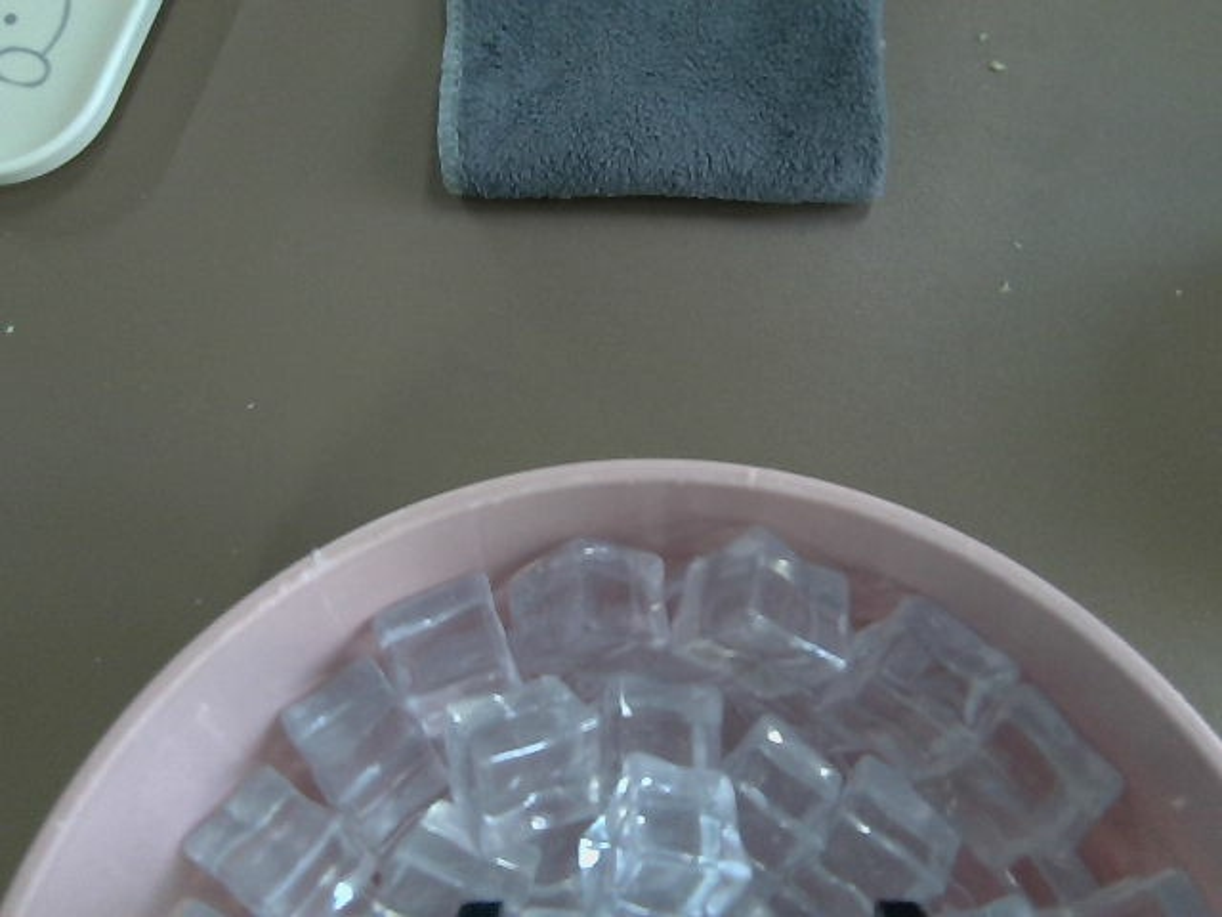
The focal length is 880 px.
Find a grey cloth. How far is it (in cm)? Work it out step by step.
Position in the image: (736, 100)
Edge pixels: (442, 101), (883, 101)
Span in pixels = 883 − 442 = 441 px
Real span ≈ 12.1 cm
Distance from the camera = focal length × real span / span in pixels = 880 × 12.1 / 441 = 24.1 cm
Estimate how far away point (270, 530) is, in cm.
23.8
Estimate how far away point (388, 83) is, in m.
0.263
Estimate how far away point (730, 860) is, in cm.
16.1
